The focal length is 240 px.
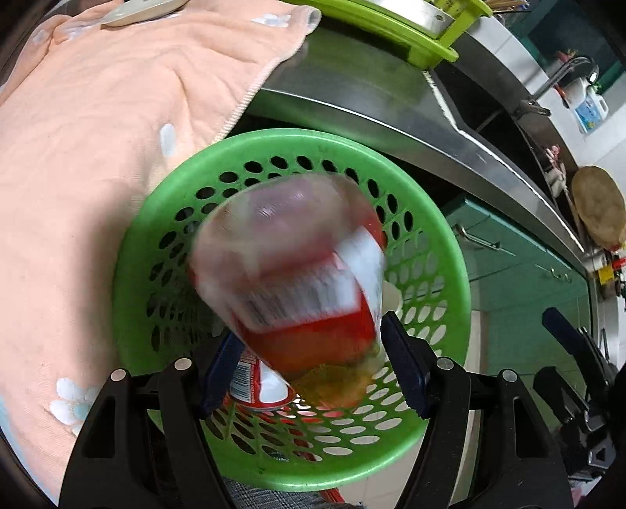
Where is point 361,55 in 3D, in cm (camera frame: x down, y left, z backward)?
(-25.5, -6.0, -23.0)

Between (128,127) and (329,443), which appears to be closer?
(128,127)

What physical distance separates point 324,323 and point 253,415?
0.525 ft

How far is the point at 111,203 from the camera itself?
0.094m

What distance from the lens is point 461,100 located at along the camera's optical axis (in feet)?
1.683

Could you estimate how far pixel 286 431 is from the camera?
0.163m

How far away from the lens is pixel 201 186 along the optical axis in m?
0.160

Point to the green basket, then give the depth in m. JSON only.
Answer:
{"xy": [450, 251], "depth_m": 0.196}

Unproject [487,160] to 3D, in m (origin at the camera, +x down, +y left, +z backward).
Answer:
(-0.118, -0.219, -0.234)

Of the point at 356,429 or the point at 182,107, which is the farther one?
the point at 356,429

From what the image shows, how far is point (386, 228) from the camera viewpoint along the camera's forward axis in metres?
0.245

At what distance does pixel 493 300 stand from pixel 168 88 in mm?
1065

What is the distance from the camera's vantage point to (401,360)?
88mm

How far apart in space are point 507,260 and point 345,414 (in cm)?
48.2

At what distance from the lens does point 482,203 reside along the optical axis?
269 millimetres

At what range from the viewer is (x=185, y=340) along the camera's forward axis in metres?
0.176

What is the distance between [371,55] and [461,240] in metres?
0.321

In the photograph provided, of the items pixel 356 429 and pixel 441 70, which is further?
pixel 441 70
